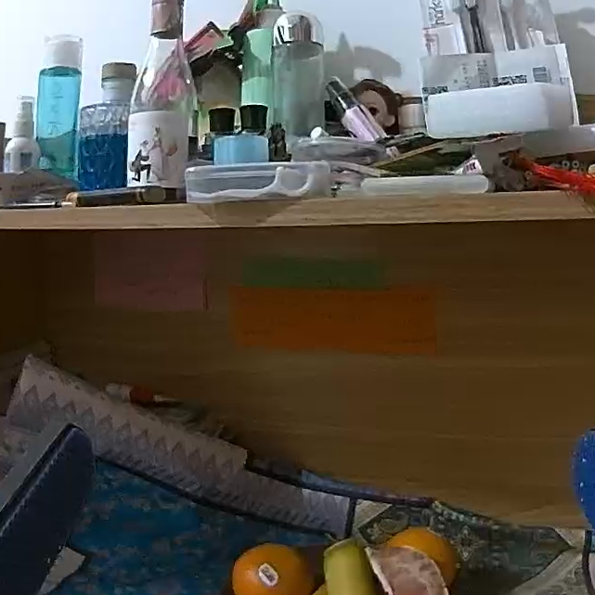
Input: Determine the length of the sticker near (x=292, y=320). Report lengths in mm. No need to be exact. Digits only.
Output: 204
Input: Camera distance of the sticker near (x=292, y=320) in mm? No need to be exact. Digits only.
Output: 555
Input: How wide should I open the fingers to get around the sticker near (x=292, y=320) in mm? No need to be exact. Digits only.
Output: 59
